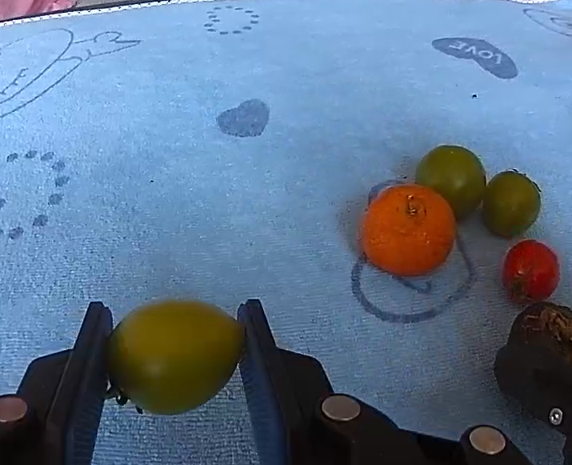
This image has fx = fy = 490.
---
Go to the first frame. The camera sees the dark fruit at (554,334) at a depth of 15 centimeters.
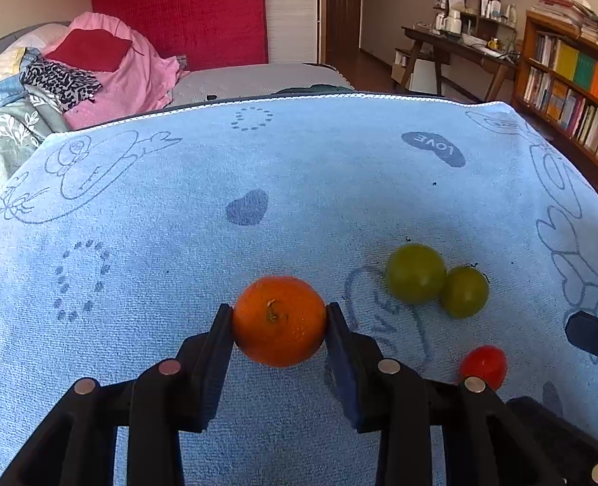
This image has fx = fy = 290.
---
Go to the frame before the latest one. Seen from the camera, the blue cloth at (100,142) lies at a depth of 25 centimeters.
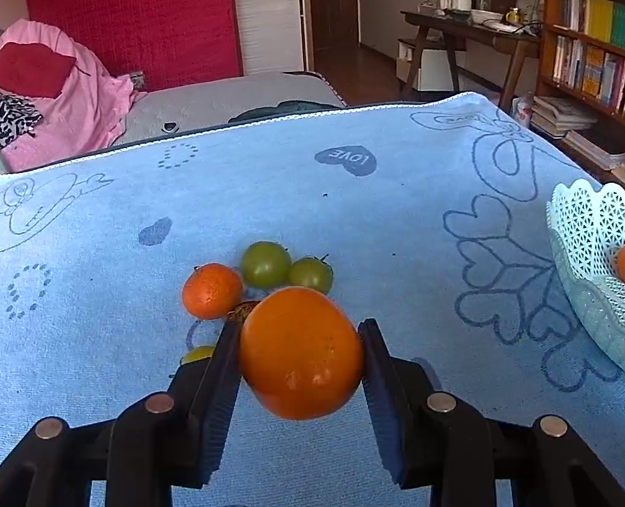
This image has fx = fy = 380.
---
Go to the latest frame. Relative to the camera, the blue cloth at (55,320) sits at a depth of 24 centimeters.
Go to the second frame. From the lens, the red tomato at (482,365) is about 11 centimeters away.
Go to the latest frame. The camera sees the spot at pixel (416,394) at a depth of 9 centimeters.
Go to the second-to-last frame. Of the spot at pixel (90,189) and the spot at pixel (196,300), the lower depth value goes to the spot at pixel (196,300).
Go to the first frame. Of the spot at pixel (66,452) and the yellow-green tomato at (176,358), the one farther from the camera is the yellow-green tomato at (176,358).
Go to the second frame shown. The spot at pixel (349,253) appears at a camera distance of 18 centimeters.
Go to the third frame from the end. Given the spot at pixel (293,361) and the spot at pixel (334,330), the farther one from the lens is the spot at pixel (334,330).
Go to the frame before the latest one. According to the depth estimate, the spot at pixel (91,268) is 16 centimeters from the camera.
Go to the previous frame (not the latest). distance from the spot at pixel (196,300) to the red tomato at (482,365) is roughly 16 centimeters
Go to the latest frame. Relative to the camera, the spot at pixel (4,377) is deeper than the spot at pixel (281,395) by 10 centimeters.
